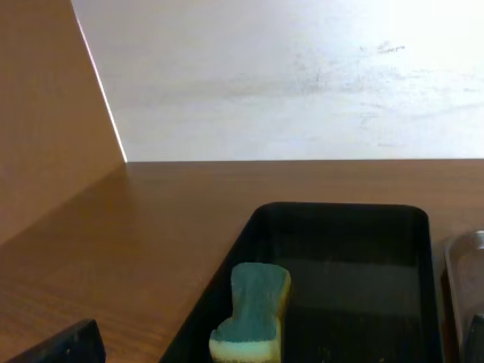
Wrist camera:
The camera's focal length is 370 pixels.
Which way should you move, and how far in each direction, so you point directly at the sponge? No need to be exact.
1 inch left, then 6 inches down
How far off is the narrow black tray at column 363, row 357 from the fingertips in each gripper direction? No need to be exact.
2 inches right, then 6 inches down, then 5 inches forward
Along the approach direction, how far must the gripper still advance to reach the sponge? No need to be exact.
5 inches
